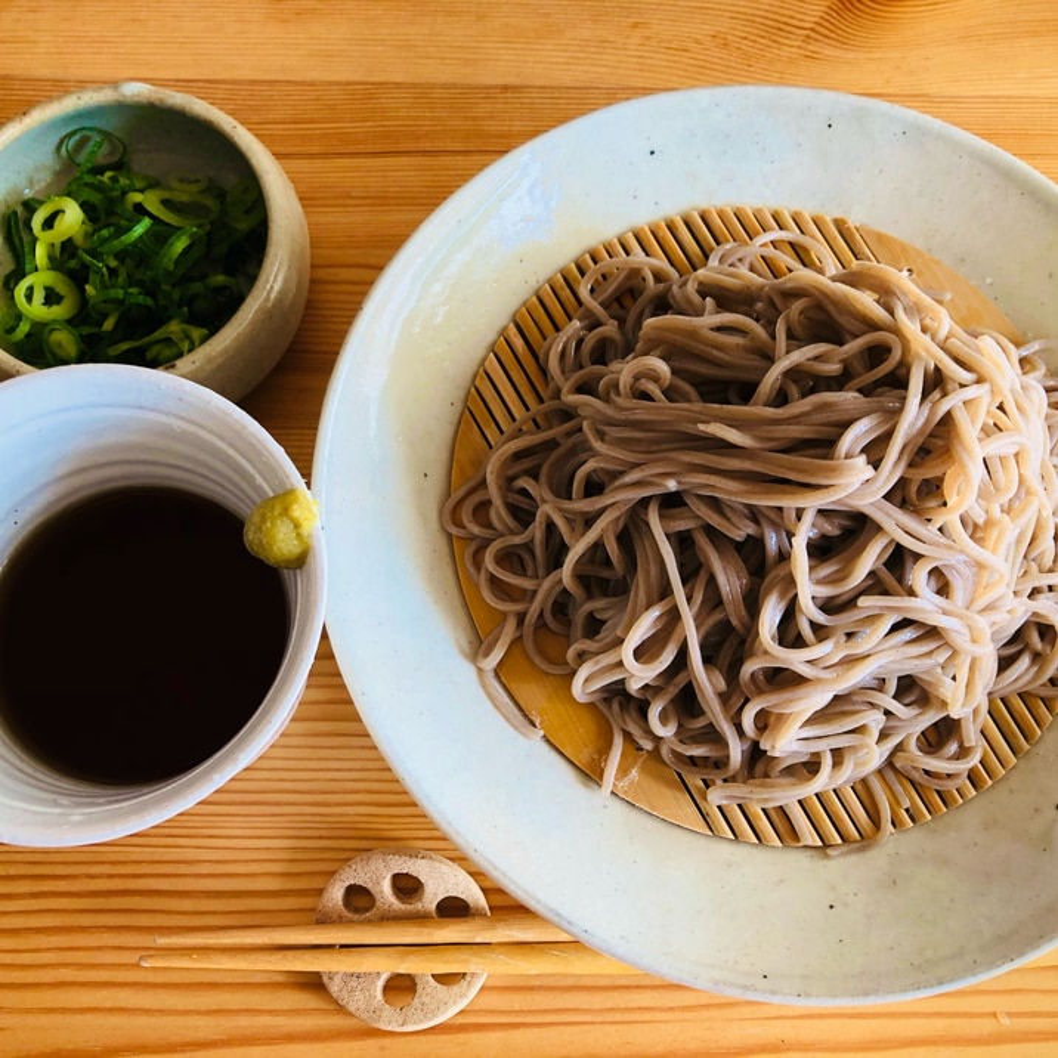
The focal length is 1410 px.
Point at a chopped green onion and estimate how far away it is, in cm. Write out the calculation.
Pixel: (93, 148)
Endpoints: (59, 142), (126, 152)
Apparent size = sqrt((126 - 59)^2 + (152 - 142)^2) = 68 px
True size ≈ 1.9 cm
Depth = focal length * true size / apparent size = 1410 * 1.9 / 68 = 39.4 cm
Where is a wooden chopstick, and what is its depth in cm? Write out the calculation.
Pixel: (392, 946)
Endpoints: (144, 955), (631, 968)
Apparent size = sqrt((631 - 144)^2 + (968 - 955)^2) = 487 px
True size ≈ 12.8 cm
Depth = focal length * true size / apparent size = 1410 * 12.8 / 487 = 37.1 cm
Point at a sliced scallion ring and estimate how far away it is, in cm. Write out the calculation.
Pixel: (48, 296)
Endpoints: (15, 296), (80, 297)
Apparent size = sqrt((80 - 15)^2 + (297 - 296)^2) = 65 px
True size ≈ 1.8 cm
Depth = focal length * true size / apparent size = 1410 * 1.8 / 65 = 39.0 cm
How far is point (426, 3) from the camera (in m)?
0.452
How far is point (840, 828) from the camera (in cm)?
37.8
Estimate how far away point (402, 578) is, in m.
0.378
